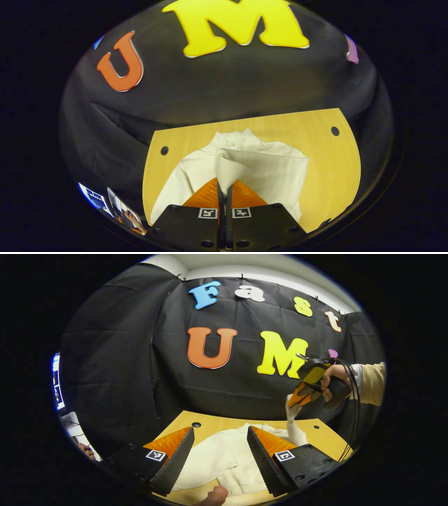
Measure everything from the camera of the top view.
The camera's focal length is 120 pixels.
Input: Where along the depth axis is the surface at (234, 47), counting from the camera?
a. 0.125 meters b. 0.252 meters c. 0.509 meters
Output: b
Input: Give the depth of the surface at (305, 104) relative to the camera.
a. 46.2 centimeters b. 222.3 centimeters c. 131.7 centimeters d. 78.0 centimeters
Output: a
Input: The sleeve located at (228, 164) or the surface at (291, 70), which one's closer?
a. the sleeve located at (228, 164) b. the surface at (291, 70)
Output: a
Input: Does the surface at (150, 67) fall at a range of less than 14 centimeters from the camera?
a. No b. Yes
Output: a
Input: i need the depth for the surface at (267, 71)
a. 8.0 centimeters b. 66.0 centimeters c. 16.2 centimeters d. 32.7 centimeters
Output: d
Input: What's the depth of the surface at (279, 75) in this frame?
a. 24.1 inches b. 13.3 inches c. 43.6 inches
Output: b
